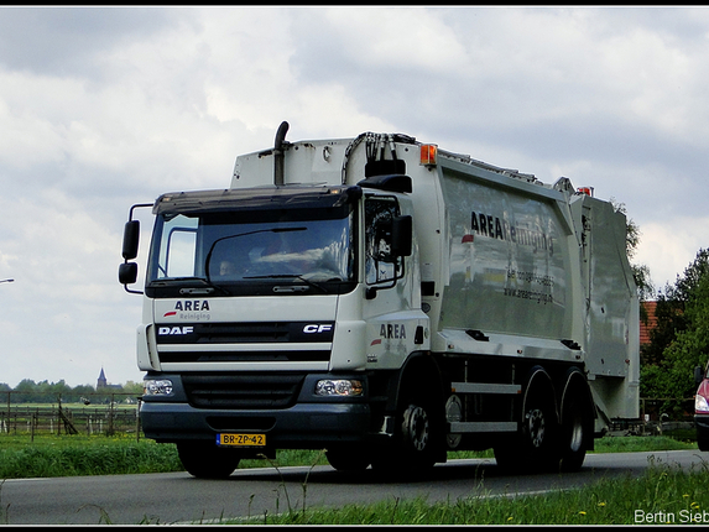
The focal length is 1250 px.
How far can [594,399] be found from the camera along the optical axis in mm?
17590

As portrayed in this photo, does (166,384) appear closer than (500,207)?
Yes

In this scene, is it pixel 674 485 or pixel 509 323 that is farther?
pixel 509 323

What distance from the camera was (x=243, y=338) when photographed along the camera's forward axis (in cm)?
1246

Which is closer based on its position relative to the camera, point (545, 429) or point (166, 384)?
point (166, 384)

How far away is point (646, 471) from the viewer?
480 inches

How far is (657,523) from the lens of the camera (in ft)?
28.2

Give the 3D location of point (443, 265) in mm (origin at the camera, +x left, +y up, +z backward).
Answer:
(-986, 7, -13886)

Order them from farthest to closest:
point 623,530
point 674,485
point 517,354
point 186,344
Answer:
point 517,354 > point 186,344 > point 674,485 > point 623,530

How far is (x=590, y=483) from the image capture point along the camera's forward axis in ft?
42.6

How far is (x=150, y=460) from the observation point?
16178 mm

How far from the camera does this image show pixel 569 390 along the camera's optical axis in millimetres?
16682

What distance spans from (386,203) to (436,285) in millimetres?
1256

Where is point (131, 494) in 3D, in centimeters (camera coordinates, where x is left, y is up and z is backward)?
(199, -204, -1120)

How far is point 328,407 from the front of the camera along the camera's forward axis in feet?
40.0

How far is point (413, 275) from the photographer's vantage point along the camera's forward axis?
13502 millimetres

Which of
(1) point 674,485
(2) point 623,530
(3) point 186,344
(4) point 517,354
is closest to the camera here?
(2) point 623,530

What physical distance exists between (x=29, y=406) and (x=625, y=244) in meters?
30.6

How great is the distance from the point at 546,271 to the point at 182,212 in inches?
222

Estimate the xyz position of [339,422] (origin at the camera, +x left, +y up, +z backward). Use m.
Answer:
(0.14, -1.52, -12.17)

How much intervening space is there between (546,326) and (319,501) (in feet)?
22.4

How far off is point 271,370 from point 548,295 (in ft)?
17.9

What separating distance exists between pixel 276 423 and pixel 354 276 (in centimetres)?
164
